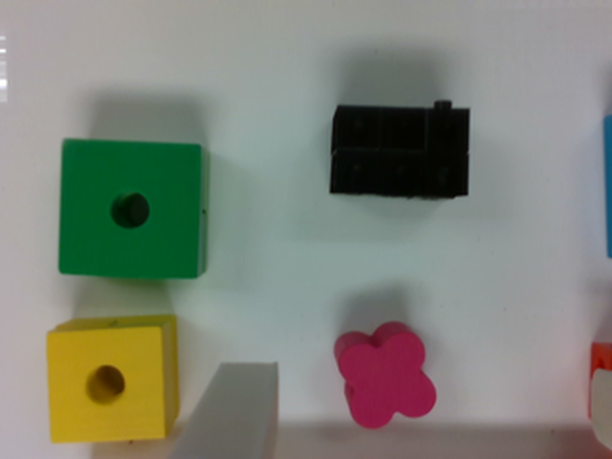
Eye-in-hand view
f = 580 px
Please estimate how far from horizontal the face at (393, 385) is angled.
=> 1 degree
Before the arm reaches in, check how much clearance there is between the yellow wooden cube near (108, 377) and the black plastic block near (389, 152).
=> 0.09 m
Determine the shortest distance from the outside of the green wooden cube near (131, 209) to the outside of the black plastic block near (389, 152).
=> 0.06 m
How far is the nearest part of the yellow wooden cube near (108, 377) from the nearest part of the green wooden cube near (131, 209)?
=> 0.02 m
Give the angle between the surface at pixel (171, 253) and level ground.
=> 2 degrees
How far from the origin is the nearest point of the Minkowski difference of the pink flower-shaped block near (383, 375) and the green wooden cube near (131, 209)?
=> 0.07 m
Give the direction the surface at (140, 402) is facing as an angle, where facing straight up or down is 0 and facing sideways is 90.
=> 1 degree
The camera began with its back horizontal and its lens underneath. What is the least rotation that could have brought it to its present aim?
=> 3 degrees
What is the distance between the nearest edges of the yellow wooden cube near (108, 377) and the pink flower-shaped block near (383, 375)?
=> 0.08 m
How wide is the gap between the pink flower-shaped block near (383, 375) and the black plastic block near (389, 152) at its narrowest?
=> 0.06 m
